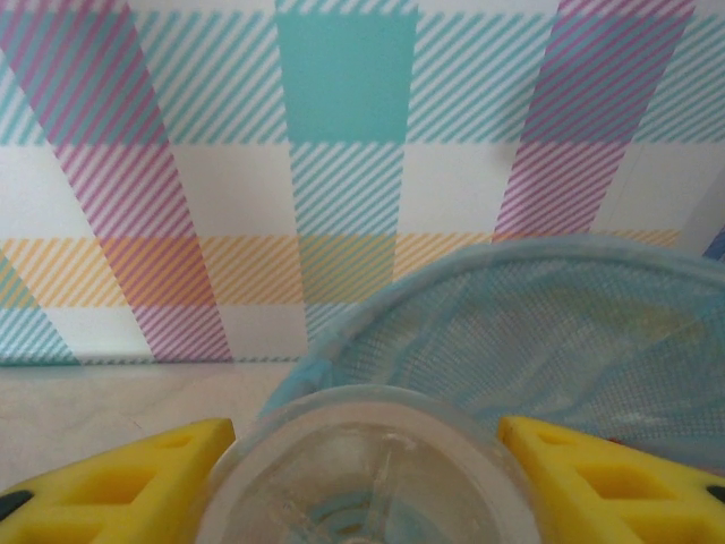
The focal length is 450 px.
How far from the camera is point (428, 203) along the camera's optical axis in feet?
1.226

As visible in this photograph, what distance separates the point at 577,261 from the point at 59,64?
1.092ft

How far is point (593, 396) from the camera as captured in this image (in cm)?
25.4

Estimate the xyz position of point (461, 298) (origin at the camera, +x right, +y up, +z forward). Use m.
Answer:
(0.048, -0.011, 0.204)

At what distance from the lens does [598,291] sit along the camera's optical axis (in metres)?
0.217

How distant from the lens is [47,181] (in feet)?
1.132

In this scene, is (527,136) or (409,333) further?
(527,136)

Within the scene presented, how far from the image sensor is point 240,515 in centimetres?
7.1

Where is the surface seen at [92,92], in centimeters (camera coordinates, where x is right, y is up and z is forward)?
(-17.9, 12.3, 29.8)

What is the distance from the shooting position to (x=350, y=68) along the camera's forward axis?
11.61 inches

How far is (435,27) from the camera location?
28.0 cm

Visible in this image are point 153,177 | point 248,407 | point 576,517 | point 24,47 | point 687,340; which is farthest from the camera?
point 248,407

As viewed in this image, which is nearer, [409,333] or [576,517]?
[576,517]

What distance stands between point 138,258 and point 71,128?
125 millimetres

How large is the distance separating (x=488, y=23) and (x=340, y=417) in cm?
28.6

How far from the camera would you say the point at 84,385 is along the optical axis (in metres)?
0.466

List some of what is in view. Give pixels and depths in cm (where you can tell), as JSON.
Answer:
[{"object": "clear bottle", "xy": [368, 487]}, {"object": "bin", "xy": [544, 329], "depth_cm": 23.4}]

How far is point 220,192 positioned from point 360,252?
13.2cm
